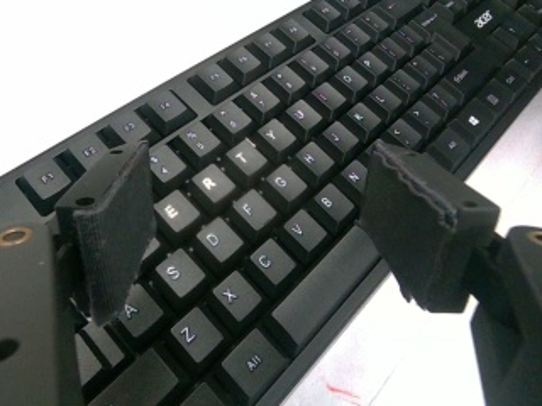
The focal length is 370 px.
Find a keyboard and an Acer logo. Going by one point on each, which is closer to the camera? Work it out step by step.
Keyboard: at (414, 73), depth ≈ 19.5 cm
Acer logo: at (486, 17), depth ≈ 23.7 cm
Comparison: 19.5 < 23.7
Answer: keyboard
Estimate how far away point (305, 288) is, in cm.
13.5
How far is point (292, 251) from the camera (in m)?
0.14
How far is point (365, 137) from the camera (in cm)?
17.2
